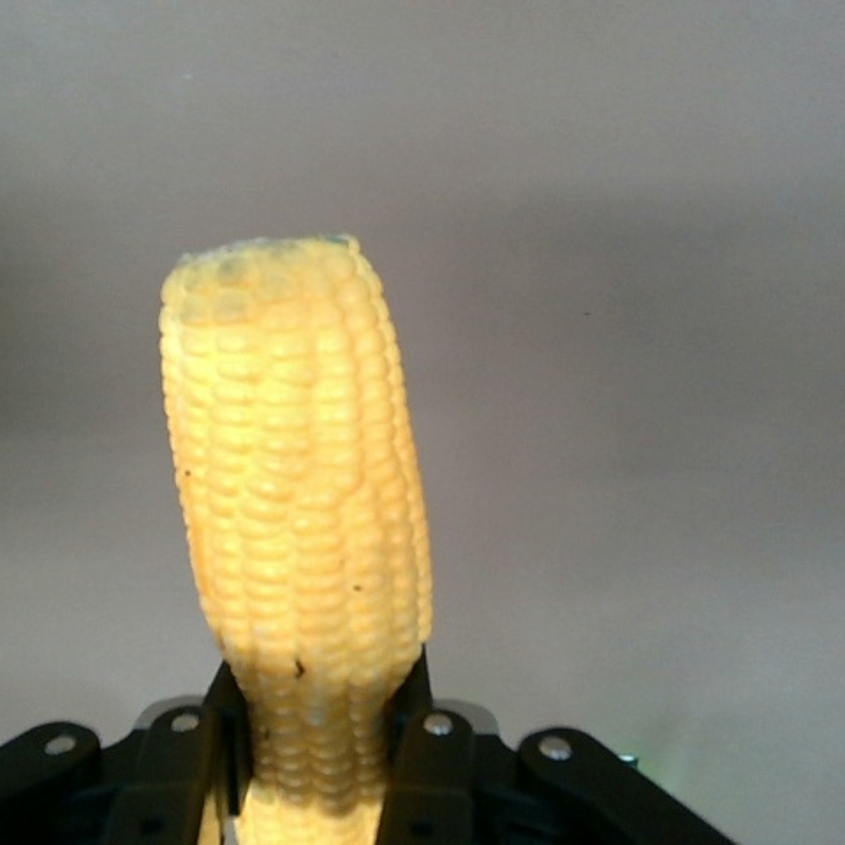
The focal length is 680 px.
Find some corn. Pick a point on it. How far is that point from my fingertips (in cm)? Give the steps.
Where the fingertips would meet: pixel (332, 673), depth ≈ 16.4 cm
Corn: pixel (293, 448), depth ≈ 11.7 cm
Ahead = object depth − fingertip depth = 11.7 − 16.4 = -4.7 cm
Right of the fingertips ≈ -0.4 cm
Down from the fingertips ≈ -5.6 cm
Straight-line distance = √(ahead² + right² + down²) = √((-4.7)² + (-0.4)² + (-5.6)²) = 7.3 cm
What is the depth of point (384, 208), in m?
0.430
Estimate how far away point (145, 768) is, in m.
0.104
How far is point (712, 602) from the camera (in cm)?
57.8
